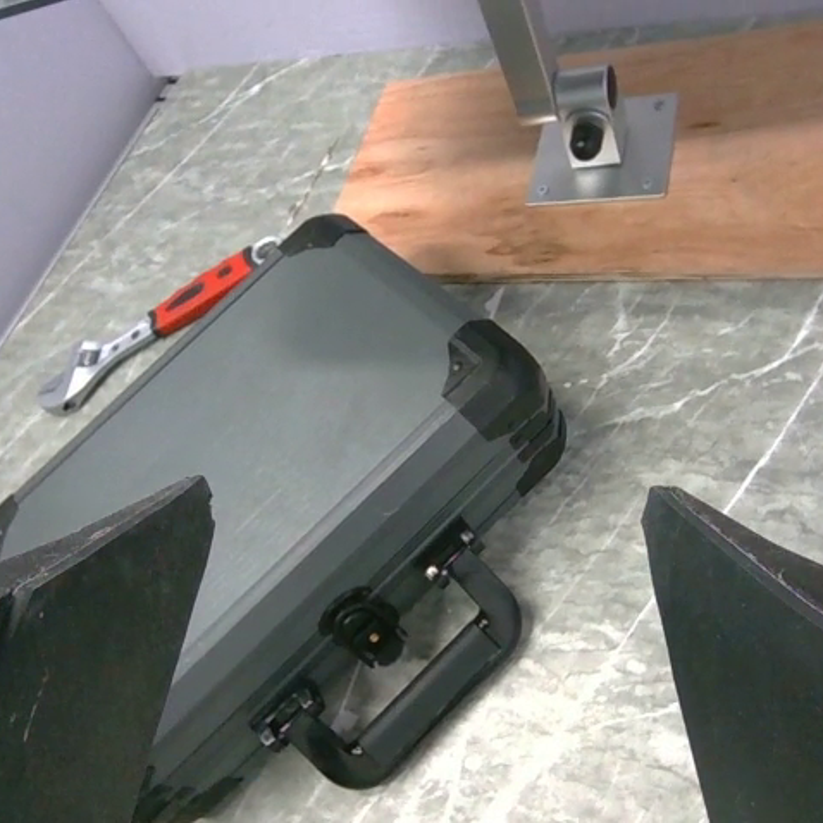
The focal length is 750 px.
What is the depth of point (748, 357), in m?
0.44
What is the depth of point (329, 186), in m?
0.66
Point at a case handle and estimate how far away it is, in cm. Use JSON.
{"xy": [355, 763], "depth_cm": 38.6}
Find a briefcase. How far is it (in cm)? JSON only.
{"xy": [355, 408], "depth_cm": 39.9}
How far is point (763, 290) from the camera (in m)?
0.46
